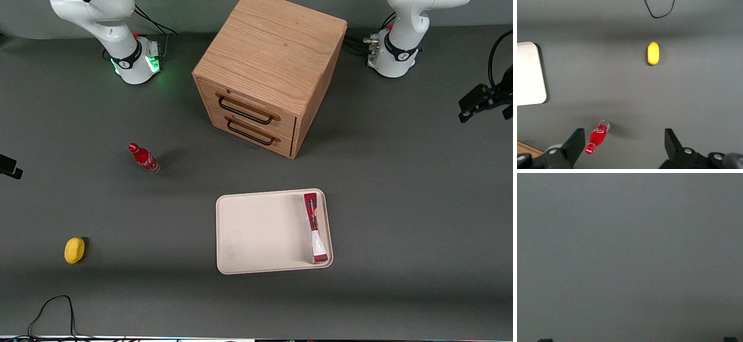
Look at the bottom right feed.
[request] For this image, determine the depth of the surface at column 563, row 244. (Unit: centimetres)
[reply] roughly 62.1 cm
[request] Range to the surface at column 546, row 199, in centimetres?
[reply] roughly 61.0 cm
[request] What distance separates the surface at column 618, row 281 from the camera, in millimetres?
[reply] roughly 621 mm
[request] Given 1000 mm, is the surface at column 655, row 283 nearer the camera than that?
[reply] yes
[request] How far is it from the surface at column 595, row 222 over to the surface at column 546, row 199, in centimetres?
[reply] roughly 11.2 cm
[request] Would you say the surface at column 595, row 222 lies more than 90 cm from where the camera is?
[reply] no
